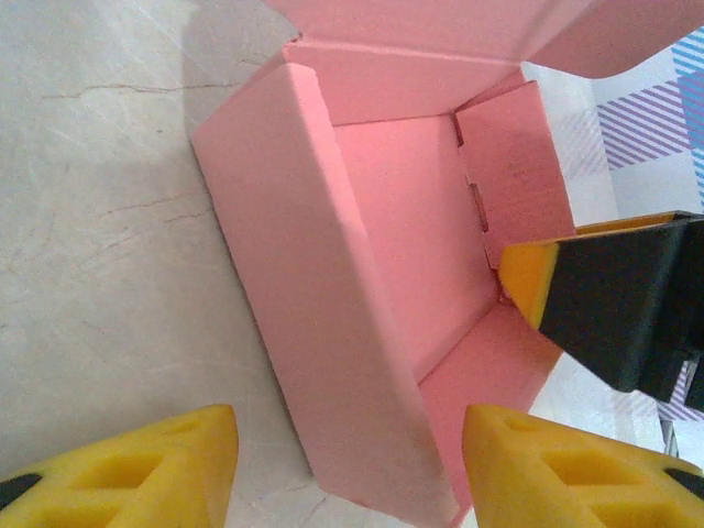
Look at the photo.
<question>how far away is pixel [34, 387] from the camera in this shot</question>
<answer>about 7.8 centimeters</answer>
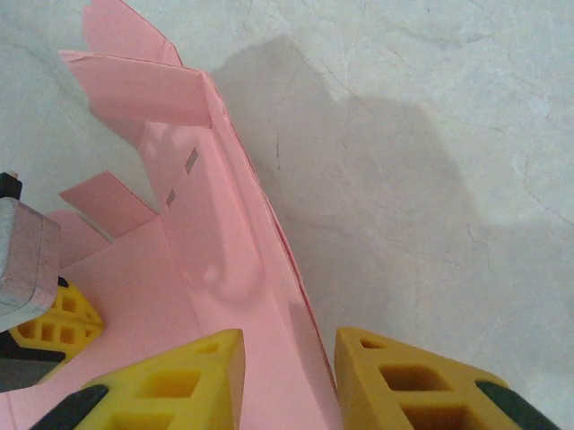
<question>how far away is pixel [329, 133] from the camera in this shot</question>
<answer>about 21.7 centimeters</answer>
